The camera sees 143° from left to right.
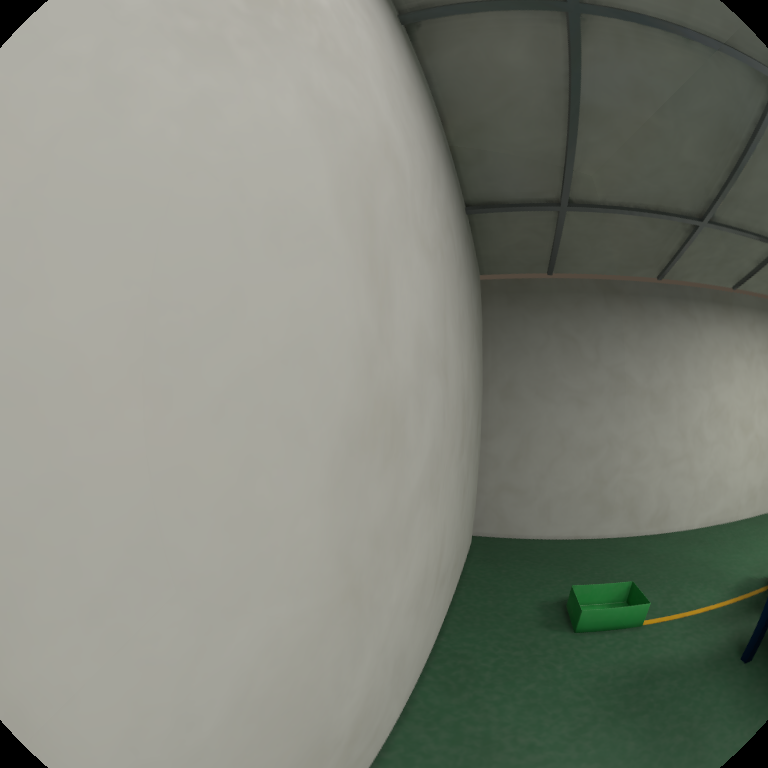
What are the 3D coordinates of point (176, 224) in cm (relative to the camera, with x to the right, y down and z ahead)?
(-15.2, -11.7, 16.8)

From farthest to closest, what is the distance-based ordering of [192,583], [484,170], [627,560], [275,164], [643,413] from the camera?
1. [643,413]
2. [627,560]
3. [484,170]
4. [275,164]
5. [192,583]

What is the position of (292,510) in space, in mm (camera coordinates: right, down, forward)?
(-99, 137, 304)

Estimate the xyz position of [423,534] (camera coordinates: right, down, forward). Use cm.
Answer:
(12.2, 46.3, 86.5)

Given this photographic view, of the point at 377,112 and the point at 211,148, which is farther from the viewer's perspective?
the point at 377,112

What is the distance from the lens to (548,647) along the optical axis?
1.10 metres

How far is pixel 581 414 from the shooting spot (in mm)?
3021

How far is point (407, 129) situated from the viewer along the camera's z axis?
71.9cm

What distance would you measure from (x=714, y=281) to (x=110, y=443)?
5.04 meters

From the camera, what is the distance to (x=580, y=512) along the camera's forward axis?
283.0 centimetres

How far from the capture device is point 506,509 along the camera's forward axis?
3.17 m

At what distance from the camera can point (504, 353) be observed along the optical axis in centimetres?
347.2

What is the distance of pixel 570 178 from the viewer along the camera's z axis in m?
1.60

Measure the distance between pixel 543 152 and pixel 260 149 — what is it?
2.25 meters

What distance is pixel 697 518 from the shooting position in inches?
83.94

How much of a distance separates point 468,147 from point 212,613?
2442 millimetres

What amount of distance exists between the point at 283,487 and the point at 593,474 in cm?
369.9

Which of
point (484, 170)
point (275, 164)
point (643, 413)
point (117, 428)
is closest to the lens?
point (117, 428)

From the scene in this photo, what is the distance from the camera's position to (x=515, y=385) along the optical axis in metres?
3.37

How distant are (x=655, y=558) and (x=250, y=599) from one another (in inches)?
138.40

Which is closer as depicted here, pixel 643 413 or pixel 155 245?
pixel 155 245

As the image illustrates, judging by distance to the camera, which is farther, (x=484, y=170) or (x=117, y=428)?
(x=484, y=170)

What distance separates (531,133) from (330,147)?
6.424ft
